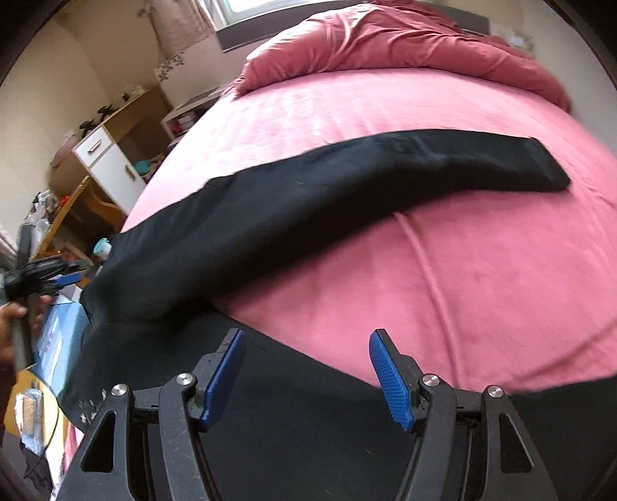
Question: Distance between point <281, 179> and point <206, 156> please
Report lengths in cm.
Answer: 32.1

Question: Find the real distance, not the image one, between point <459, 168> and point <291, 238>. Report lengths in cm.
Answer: 20.4

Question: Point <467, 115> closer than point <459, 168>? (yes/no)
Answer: no

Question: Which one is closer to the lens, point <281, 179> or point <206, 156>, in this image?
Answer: point <281, 179>

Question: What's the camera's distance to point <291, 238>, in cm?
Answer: 21.1

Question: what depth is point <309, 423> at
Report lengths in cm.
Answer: 14.3

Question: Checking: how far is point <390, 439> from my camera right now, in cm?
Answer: 12.3

